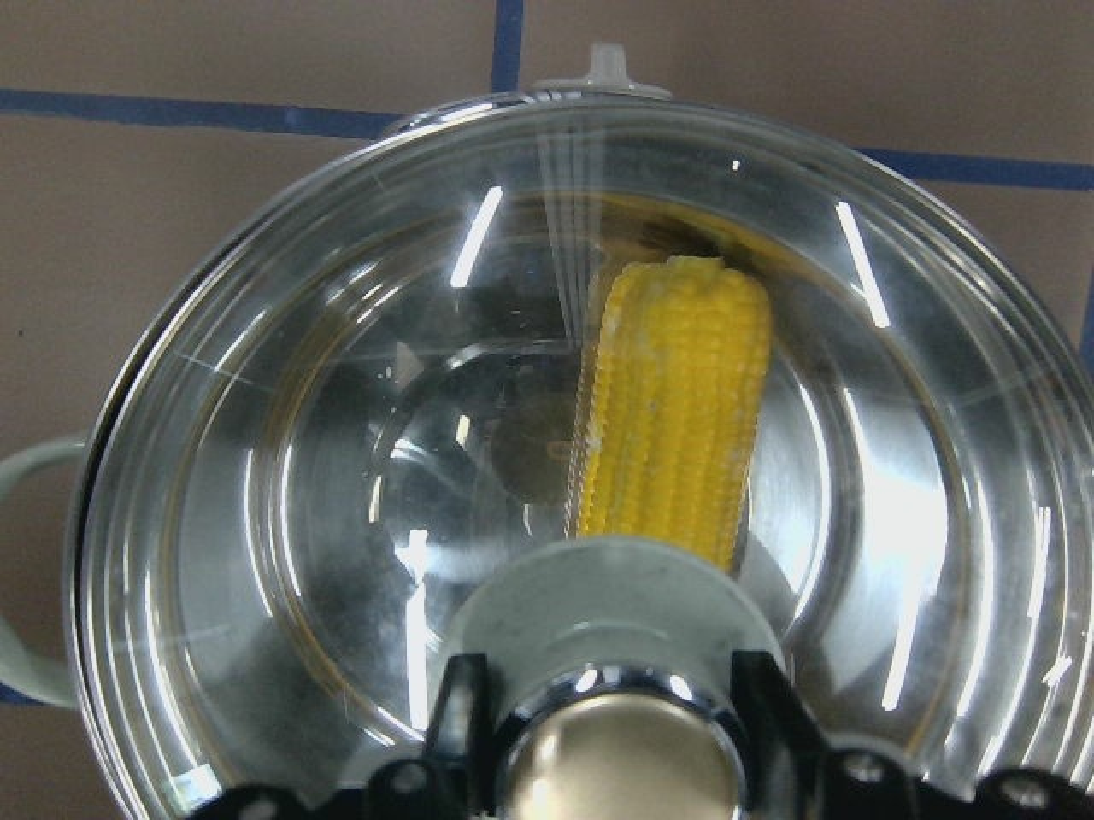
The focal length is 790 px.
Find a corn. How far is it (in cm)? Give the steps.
Position in the image: (681, 354)
Opposite edges: (592, 391), (757, 420)
Size in the image = sqrt((757 - 592)^2 + (420 - 391)^2) = 168 px
Physical size ≈ 4.9 cm
Distance from the camera = focal length * physical size / size in the image = 790 * 4.9 / 168 = 23.0 cm
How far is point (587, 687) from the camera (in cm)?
12.9
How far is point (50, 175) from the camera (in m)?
0.30
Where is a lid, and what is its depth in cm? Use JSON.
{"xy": [335, 427], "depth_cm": 24.1}
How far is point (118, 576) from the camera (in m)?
0.19
